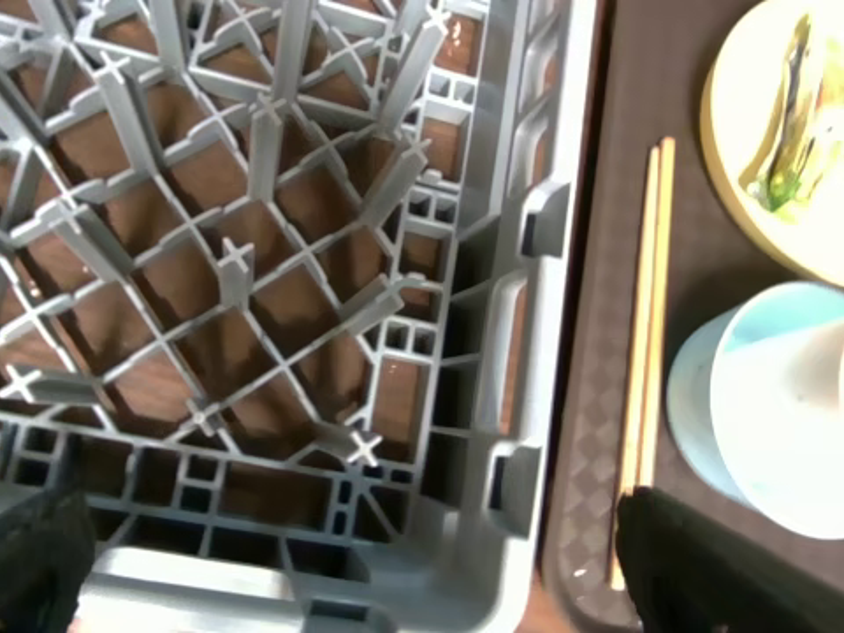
The separation between the fingertips and the pale yellow plate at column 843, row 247 measures 15.3 inches.
